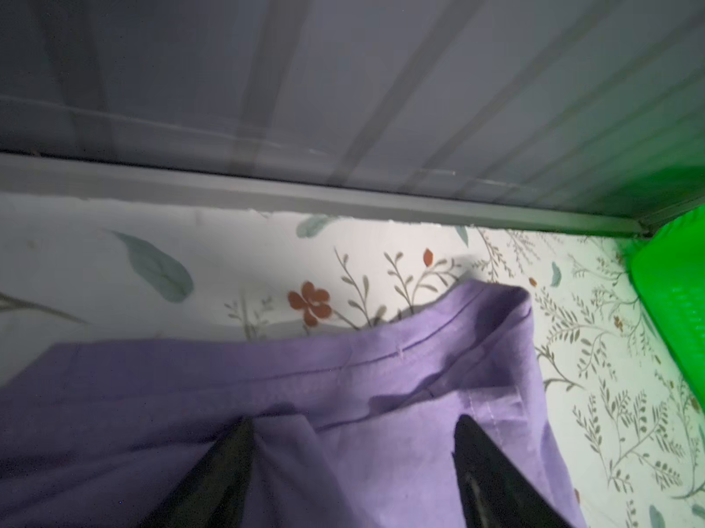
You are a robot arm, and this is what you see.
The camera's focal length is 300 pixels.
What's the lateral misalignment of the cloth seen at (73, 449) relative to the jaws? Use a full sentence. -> The left/right gap between the gripper fingers and the cloth seen at (73, 449) measures 73 millimetres left.
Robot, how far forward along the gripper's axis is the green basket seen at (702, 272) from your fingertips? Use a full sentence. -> For the fingertips to be even with the green basket seen at (702, 272), the arm must advance 171 millimetres.
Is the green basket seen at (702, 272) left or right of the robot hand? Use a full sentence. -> To reach the green basket seen at (702, 272), the hand has to go right.
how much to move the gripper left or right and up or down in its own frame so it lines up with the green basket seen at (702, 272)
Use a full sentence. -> To line the gripper up with the green basket seen at (702, 272) in its own frame, it should move 321 millimetres right and 39 millimetres down.
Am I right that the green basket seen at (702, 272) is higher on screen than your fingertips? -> Yes.
